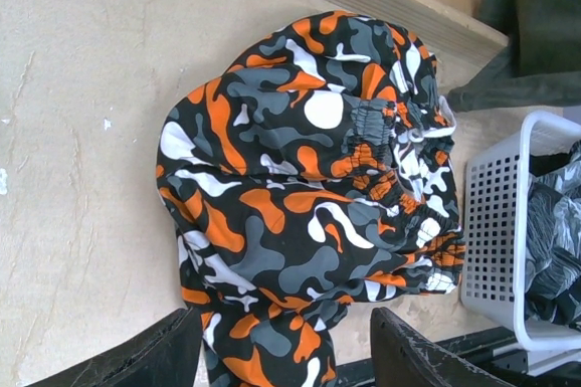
Suppose I mirror this picture across its vertical axis. Would the white perforated basket at (x=497, y=169) then appear on the left or right? left
If you cut the photo in half but wanted to keep the part of the white perforated basket at (x=497, y=169), which half would you keep, right or left? right
